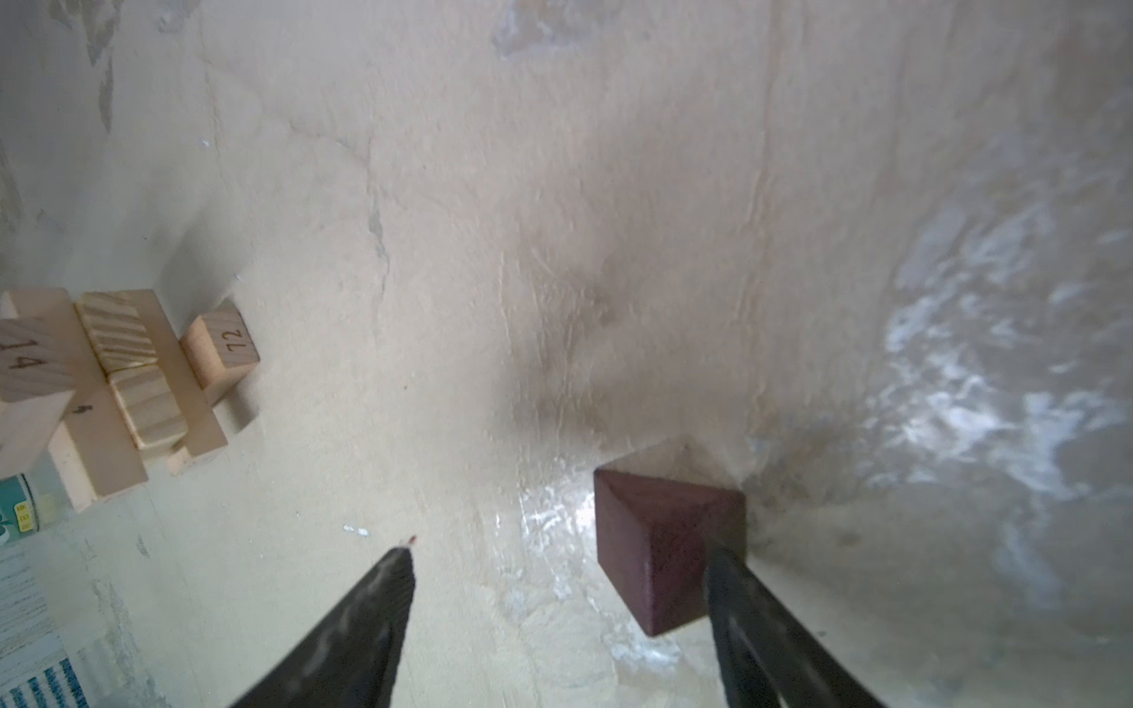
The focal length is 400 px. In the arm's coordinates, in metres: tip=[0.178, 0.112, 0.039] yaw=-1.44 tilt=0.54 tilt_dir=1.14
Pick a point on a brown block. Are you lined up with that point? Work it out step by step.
Brown block: at (662, 546)
Spot straight below the gripper: (590, 525)
Offset right in the picture ≈ 0.022 m
Offset up in the picture ≈ 0.009 m, after correcting for the viewing angle (in raw pixels, the point is below the landing spot)
Picture right, in the arm's axes = (cos(yaw), sin(yaw)) = (cos(-1.44), sin(-1.44)) = (0.130, -0.991)
Picture up, in the arm's axes = (-sin(yaw), cos(yaw)) = (0.991, 0.130)
Move = offset right · picture right + offset up · picture up = 0.022 · (0.130, -0.991) + 0.009 · (0.991, 0.130) = (0.012, -0.021) m
Target = tip + move = (0.178, 0.112) + (0.012, -0.021) = (0.190, 0.091) m
Distance to move = √(0.012² + (-0.021)²) = 0.024 m
Lined up (within 0.02 m)? 0.024 ≥ 0.02, so no
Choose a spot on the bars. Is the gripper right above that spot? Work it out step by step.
Bars: at (131, 343)
Spot straight below the gripper: (590, 525)
Offset right in the picture ≈ -0.177 m
Offset up in the picture ≈ 0.040 m
Picture right, in the arm's axes = (cos(yaw), sin(yaw)) = (cos(-1.44), sin(-1.44)) = (0.130, -0.991)
Picture up, in the arm's axes = (-sin(yaw), cos(yaw)) = (0.991, 0.130)
Move = offset right · picture right + offset up · picture up = -0.177 · (0.130, -0.991) + 0.040 · (0.991, 0.130) = (0.017, 0.181) m
Target = tip + move = (0.178, 0.112) + (0.017, 0.181) = (0.195, 0.293) m
Distance to move = √(0.017² + 0.181²) = 0.182 m
Lined up (within 0.02 m)? 0.182 ≥ 0.02, so no
